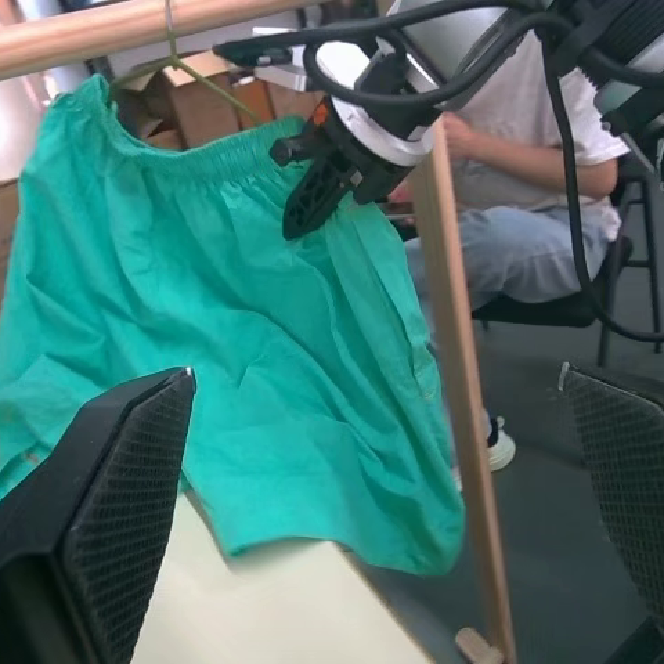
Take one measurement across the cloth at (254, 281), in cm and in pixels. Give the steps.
True span ≈ 24.9 cm
Endpoints: (210, 518), (285, 120)
Span in the image = √((285 - 210)² + (518 - 120)²) = 405 px
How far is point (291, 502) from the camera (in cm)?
32.3
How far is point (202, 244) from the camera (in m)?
0.381
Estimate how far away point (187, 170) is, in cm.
36.2
